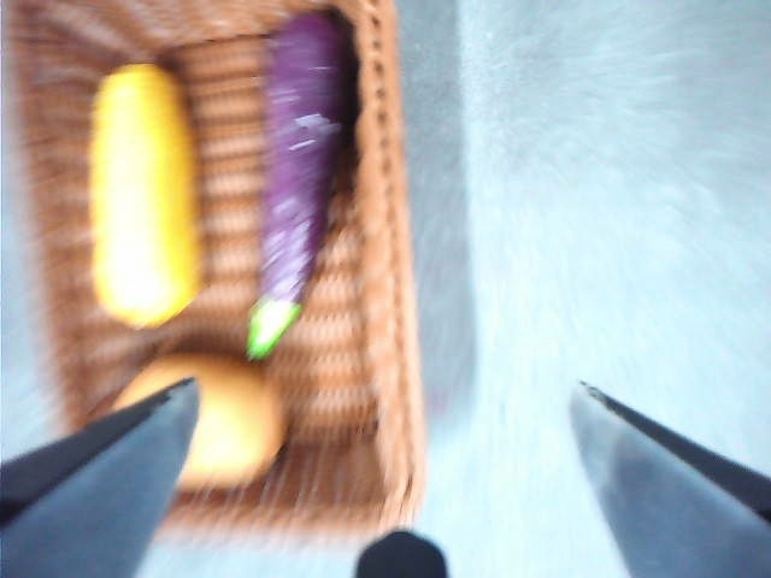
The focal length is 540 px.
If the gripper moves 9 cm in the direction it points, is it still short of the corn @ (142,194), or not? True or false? True
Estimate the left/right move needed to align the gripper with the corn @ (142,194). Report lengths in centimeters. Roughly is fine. 12 cm left or so.
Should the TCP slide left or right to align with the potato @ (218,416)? Confirmed: left.
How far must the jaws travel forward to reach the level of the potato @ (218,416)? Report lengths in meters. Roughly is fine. I'd say 0.11 m.
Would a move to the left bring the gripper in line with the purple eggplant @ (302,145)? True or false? True
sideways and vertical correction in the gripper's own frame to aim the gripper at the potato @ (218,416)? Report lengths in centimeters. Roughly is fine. In the gripper's frame, pointing the fingers straight at the potato @ (218,416) calls for a shift of 9 cm left and 8 cm down.
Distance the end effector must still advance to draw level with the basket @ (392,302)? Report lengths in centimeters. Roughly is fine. Close to 11 cm.
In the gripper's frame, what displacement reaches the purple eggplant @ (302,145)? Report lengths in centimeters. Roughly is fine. The gripper should go 4 cm left, 4 cm up and 15 cm forward.
